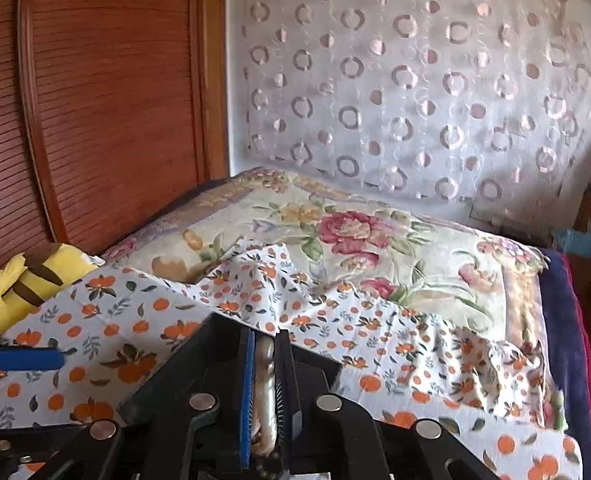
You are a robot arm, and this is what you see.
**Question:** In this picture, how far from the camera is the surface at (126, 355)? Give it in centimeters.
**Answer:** 29.2

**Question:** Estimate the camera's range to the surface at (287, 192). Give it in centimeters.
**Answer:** 131.6

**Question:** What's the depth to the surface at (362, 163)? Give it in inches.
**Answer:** 78.8

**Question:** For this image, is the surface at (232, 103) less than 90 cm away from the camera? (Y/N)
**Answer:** N

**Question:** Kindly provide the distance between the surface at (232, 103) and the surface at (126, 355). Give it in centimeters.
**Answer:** 220.4

